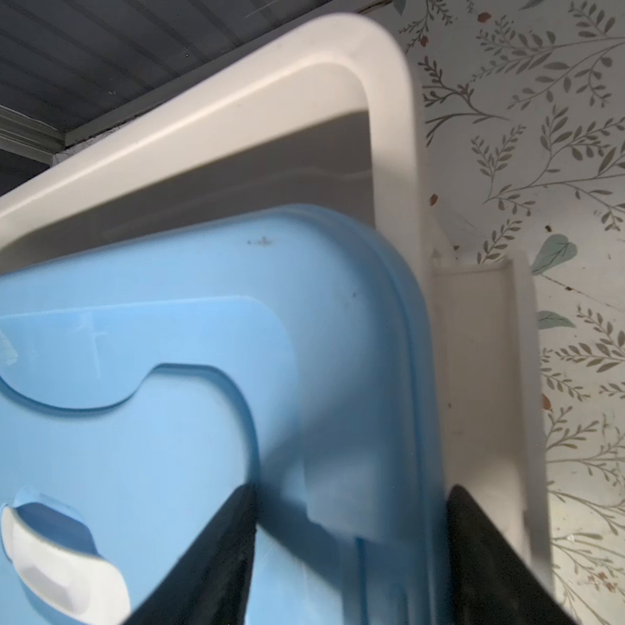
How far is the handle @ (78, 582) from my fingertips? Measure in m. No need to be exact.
Looks like 0.12 metres.

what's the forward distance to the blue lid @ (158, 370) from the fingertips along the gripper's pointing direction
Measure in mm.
28 millimetres more.

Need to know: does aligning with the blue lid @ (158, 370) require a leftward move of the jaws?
yep

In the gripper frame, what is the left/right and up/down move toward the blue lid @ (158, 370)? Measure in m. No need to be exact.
Move the gripper 0.06 metres left and 0.02 metres up.

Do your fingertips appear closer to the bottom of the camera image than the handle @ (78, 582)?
Nope.

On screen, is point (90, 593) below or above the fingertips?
In the image, point (90, 593) is below the fingertips.

